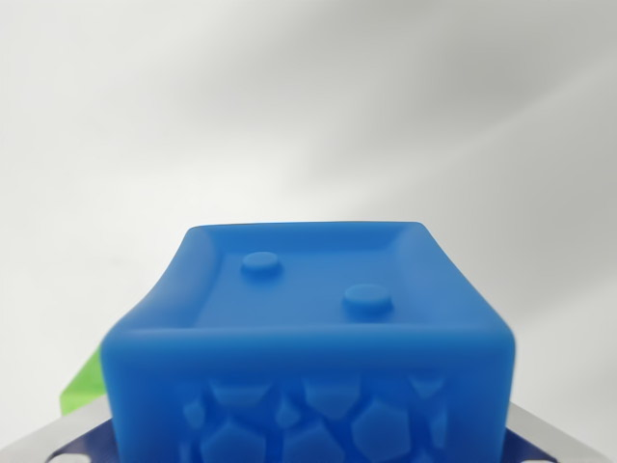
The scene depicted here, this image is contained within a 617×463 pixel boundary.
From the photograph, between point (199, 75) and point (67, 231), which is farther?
point (67, 231)

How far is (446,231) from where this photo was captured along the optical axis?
0.28 metres

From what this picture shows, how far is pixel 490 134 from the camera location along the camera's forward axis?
0.868 feet

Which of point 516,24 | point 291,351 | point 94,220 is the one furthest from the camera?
point 94,220

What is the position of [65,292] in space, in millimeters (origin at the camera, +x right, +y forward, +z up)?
(-151, 296, -36)

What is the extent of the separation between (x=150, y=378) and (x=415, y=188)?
8.86 inches

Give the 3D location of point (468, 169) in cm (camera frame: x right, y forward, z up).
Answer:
(8.4, 27.0, 3.5)

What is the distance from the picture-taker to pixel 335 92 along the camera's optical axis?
25.9 cm

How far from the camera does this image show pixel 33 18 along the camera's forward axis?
0.820 feet

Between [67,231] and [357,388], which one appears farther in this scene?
[67,231]

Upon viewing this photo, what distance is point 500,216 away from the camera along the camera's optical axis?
0.28 m

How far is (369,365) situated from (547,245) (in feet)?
0.82

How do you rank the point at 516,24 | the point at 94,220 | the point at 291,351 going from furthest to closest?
the point at 94,220
the point at 516,24
the point at 291,351

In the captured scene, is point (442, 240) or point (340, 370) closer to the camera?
point (340, 370)

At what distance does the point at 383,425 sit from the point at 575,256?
0.842 ft

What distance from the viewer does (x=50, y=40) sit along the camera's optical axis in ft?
0.83

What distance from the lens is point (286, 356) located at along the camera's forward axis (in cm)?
6.8

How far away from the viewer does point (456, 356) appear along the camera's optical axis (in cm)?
6.9

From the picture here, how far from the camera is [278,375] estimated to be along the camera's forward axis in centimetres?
6.8

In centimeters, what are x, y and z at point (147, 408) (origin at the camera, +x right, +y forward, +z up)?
(-2.4, 7.0, -2.5)

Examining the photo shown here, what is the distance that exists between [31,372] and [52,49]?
199mm

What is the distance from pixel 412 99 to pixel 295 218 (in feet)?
0.30

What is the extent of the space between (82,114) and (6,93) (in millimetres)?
41
